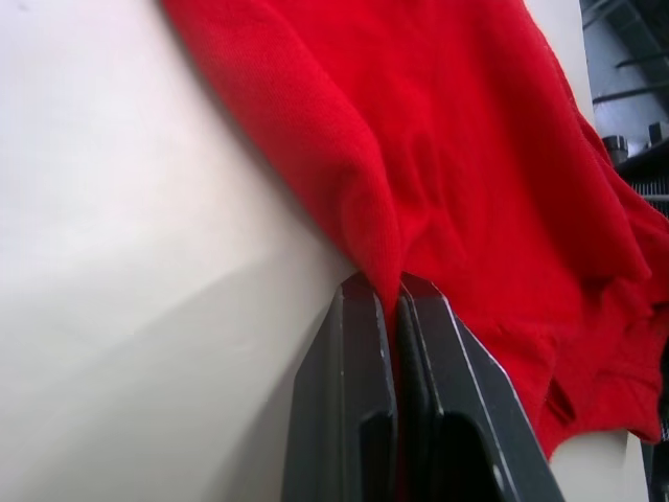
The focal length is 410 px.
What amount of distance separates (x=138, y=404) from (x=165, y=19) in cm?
8.2

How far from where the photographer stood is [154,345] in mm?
73

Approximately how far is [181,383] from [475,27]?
0.138 meters

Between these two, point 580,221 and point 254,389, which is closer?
point 254,389

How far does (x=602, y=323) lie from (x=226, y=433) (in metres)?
0.146

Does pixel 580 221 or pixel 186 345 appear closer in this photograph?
pixel 186 345

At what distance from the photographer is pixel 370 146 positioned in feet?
0.286

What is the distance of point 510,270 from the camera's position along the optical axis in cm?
12.6

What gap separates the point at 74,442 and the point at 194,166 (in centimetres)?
5.4

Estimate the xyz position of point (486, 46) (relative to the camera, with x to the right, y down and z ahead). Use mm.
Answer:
(51, -68, 136)

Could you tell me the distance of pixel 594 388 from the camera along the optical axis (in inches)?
5.75

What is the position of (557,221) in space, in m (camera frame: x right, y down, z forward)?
(0.078, -0.010, 0.142)

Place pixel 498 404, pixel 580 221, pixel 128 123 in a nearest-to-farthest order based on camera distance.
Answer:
1. pixel 498 404
2. pixel 128 123
3. pixel 580 221

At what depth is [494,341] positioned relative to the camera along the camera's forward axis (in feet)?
0.370

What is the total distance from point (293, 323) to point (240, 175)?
3.4 cm

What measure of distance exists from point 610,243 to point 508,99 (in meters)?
0.061

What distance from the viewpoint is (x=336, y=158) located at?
0.275ft

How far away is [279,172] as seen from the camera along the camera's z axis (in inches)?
3.55

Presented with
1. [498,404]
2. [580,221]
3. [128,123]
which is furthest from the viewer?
[580,221]

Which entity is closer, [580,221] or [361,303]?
[361,303]

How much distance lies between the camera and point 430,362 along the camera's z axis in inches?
2.45

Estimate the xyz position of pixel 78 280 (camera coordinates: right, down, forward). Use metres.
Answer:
(-0.043, 0.005, 0.069)

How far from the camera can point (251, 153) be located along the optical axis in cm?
9.0
